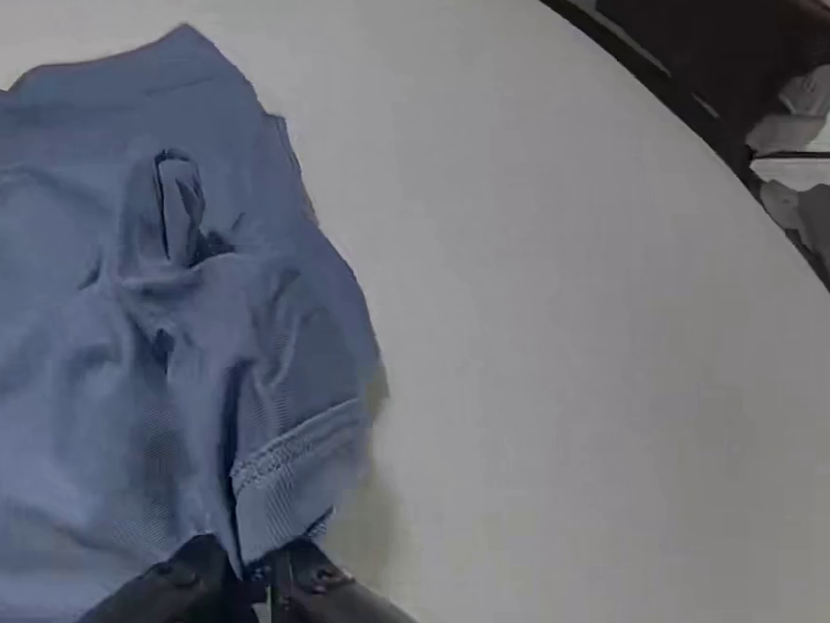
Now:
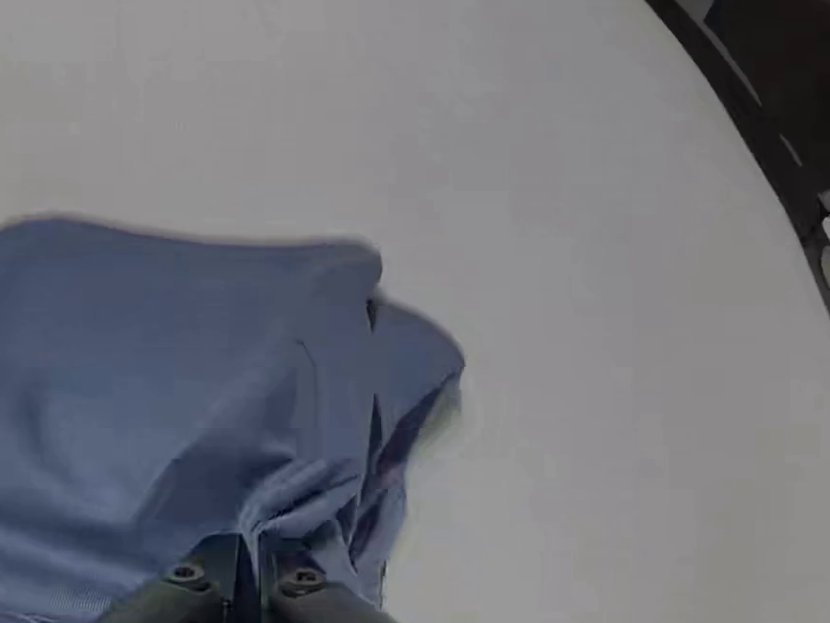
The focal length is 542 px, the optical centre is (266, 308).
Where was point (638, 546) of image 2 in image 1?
[659, 482]
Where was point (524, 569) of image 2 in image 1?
[555, 532]
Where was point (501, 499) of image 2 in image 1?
[513, 471]
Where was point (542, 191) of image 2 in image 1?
[474, 184]
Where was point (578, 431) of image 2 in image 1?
[568, 390]
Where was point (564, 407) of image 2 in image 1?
[549, 371]
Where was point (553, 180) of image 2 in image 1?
[482, 172]
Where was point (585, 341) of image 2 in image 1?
[552, 307]
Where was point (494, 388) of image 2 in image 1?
[476, 369]
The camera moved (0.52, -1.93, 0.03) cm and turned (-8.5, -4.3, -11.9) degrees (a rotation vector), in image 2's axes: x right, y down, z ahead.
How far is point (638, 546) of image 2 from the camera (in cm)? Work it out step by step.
Same point in image 1: (659, 482)
Lens distortion: too large to triangulate
Depth ≈ 17.2 cm
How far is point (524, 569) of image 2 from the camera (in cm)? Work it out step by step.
Same point in image 1: (555, 532)
Lens distortion: too large to triangulate
Depth ≈ 17.2 cm
